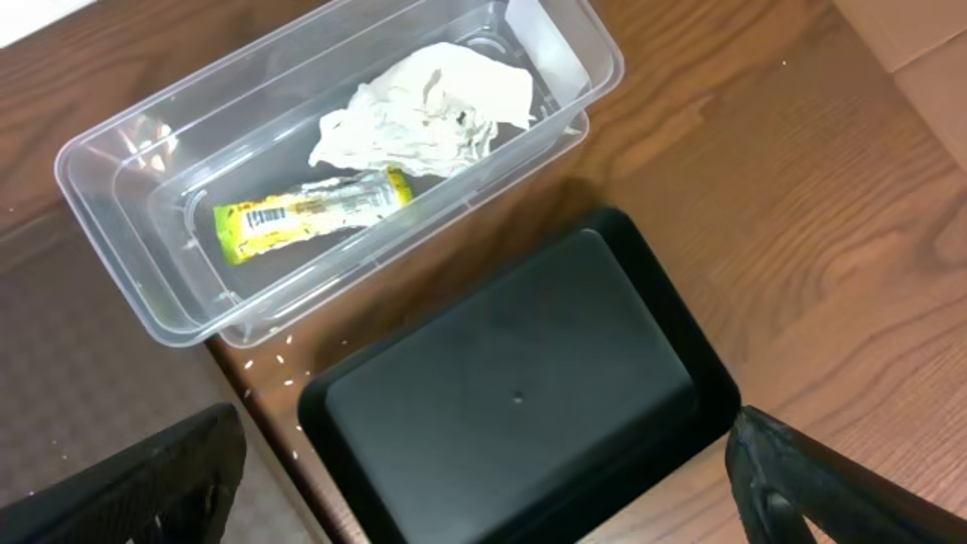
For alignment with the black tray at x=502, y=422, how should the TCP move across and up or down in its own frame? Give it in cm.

1.6 centimetres to the right, 18.7 centimetres down

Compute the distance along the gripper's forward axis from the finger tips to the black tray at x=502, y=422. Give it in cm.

21.7 centimetres

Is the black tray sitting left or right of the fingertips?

right

